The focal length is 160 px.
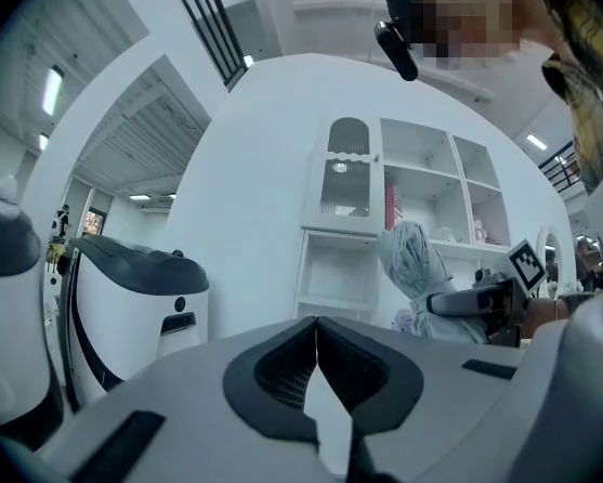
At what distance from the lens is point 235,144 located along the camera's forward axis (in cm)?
111.1

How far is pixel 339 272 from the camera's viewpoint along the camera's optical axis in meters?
0.761

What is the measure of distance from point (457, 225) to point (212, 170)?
5.020 feet

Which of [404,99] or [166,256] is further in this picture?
[404,99]

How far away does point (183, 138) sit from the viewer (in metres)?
1.814

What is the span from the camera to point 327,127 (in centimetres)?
67.7

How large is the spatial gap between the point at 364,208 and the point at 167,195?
4.567 metres

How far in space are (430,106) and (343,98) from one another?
30.46 inches

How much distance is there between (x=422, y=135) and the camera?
0.666m

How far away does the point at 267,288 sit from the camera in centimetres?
81.2

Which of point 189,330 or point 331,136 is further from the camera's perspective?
point 331,136

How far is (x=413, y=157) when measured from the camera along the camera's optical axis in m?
0.821

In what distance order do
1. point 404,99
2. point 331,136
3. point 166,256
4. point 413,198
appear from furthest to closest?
point 404,99 > point 413,198 > point 331,136 > point 166,256

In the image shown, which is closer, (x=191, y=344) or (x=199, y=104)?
(x=191, y=344)

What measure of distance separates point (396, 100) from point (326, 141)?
3.420ft

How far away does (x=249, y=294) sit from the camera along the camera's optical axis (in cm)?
82.5

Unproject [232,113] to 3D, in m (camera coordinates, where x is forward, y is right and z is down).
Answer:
(1.250, -0.670, -1.200)

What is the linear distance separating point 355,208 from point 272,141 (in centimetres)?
85.6

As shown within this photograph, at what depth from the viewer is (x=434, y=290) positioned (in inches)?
6.68

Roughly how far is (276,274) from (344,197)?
1.636 feet

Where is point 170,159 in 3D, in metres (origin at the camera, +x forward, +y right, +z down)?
(2.323, -2.352, -1.432)

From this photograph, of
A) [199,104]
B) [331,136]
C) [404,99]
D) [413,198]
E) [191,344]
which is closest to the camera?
[191,344]

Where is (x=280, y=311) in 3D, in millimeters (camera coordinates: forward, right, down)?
(773, -104, 345)
